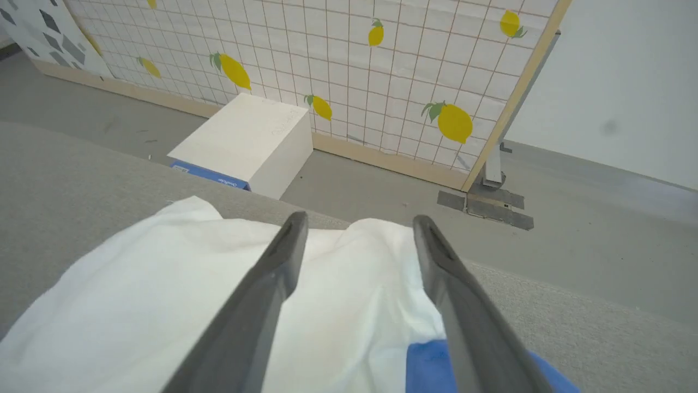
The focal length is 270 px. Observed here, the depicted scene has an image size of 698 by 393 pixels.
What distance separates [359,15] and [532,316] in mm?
558

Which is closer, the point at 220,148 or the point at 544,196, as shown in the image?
the point at 220,148

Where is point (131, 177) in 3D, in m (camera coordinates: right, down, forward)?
(-0.225, -0.019, 0.272)

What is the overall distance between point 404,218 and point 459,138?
232 millimetres

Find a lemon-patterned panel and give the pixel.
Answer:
(354,66)

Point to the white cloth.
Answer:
(164, 295)

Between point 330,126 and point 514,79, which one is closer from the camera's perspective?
point 514,79

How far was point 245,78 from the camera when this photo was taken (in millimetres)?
729

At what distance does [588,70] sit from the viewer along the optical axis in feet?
1.923

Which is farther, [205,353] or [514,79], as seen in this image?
[514,79]

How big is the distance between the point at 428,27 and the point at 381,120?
231 mm

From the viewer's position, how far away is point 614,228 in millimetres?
689

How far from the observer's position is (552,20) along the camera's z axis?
0.420 meters

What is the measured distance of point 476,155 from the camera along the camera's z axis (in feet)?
2.129

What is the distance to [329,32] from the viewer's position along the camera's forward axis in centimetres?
56.1

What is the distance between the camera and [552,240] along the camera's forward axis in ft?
2.159

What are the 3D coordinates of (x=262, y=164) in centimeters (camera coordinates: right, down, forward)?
(-19.3, -6.9, 59.8)

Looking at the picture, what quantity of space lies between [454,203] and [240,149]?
0.560m

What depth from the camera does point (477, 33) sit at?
468mm

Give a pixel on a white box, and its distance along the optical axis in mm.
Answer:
(246, 142), 642 mm
